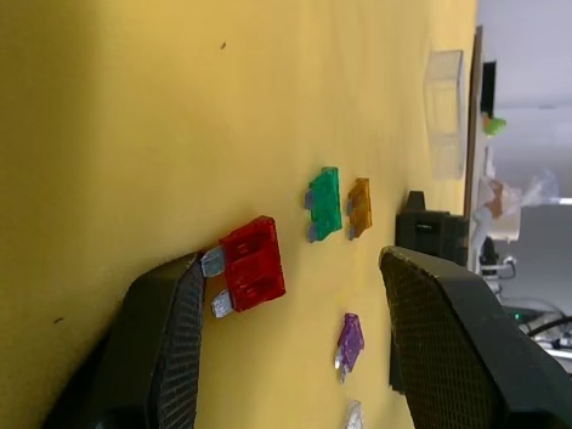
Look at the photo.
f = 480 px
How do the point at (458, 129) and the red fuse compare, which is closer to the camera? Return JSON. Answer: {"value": "red fuse"}
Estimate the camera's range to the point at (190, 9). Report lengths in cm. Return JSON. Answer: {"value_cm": 8.4}
